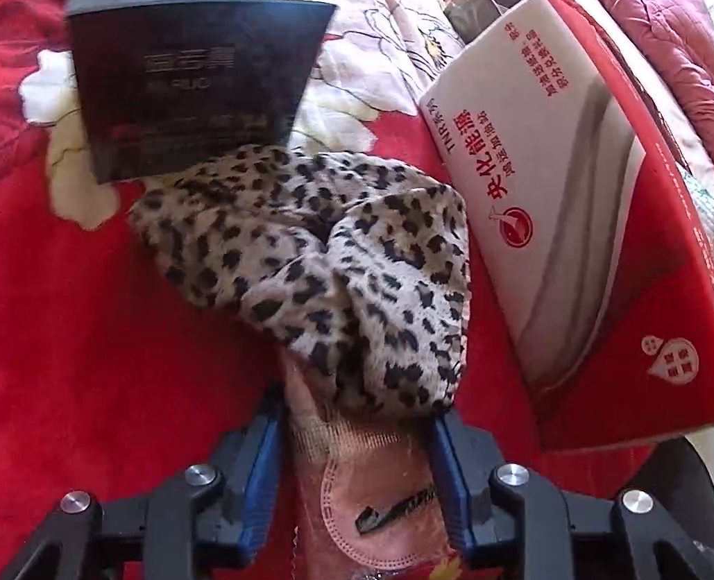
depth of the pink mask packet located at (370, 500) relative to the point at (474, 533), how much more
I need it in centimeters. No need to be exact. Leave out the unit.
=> 3
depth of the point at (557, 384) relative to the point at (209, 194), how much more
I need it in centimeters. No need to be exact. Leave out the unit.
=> 4
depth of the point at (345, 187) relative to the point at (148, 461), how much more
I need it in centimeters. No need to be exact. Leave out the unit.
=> 3
